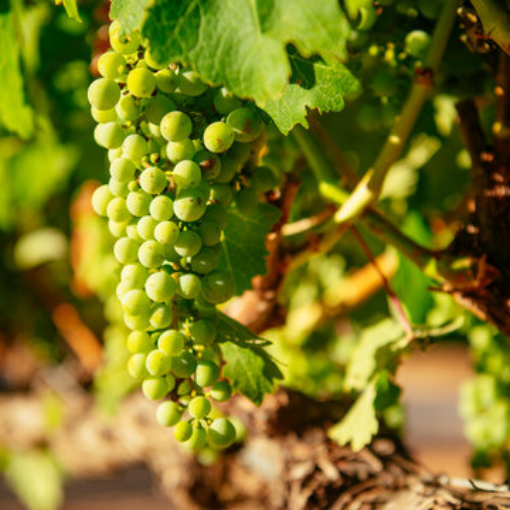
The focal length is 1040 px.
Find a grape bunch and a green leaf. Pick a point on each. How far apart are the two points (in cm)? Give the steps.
Grape bunch: at (173, 221), depth ≈ 43.1 cm
Green leaf: at (310, 91), depth ≈ 43.0 cm
Difference across the image ≈ 7.8 cm
Depth difference = 43.1 − 43.0 = 0.1 cm
Total distance = √(difference across the image² + depth difference²) = √(7.8² + 0.1²) = 7.8 cm
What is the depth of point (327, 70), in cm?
43.3
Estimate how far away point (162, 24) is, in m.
0.40
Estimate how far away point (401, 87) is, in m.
0.54
